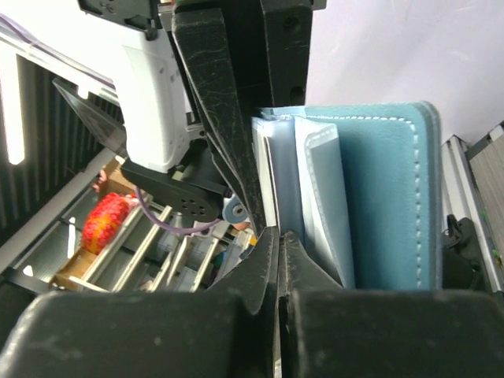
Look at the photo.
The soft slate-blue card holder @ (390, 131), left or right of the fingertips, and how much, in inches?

1.3 to the right

